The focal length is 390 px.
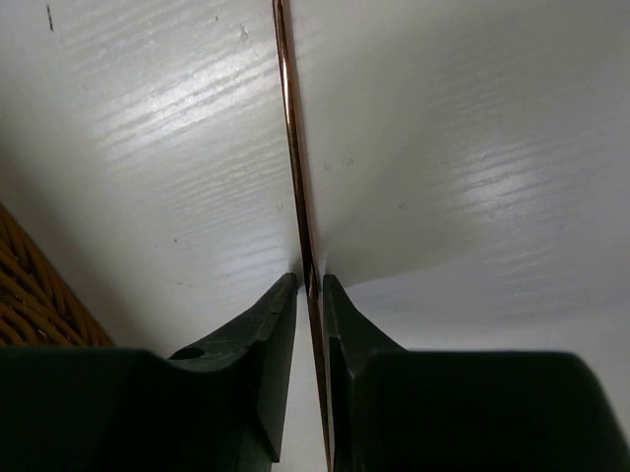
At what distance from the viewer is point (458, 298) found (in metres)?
0.145

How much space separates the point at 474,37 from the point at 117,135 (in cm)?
11.3

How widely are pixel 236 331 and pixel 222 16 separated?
8.4 centimetres

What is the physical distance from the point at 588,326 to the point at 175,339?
0.559 feet

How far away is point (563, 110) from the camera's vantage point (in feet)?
0.354

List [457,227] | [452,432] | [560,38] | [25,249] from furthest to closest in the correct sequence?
[25,249], [457,227], [560,38], [452,432]

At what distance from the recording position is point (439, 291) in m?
0.144

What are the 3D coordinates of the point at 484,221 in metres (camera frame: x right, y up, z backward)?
(0.054, 0.004, -0.128)

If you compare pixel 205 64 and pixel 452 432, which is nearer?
pixel 452 432

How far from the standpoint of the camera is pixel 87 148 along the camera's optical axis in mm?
130

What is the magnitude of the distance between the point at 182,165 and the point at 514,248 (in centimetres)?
11.6

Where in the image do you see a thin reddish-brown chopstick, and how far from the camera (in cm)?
[292, 147], 12.0 cm

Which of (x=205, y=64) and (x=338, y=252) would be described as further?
(x=338, y=252)

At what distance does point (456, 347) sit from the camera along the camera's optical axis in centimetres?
15.8

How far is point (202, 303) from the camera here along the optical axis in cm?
16.1

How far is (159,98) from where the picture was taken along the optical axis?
0.390ft

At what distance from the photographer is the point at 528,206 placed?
4.86 inches

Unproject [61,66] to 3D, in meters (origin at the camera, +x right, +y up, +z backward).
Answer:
(-0.080, 0.051, -0.117)
